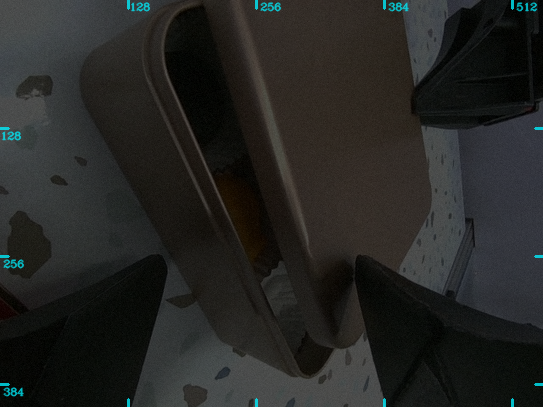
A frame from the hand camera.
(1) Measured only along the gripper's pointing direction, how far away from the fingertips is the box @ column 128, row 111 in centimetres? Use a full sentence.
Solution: Only counting the approach direction, the box @ column 128, row 111 is forward of the fingertip plane by 2.4 cm.
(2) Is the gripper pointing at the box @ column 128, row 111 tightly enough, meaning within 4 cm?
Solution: nope
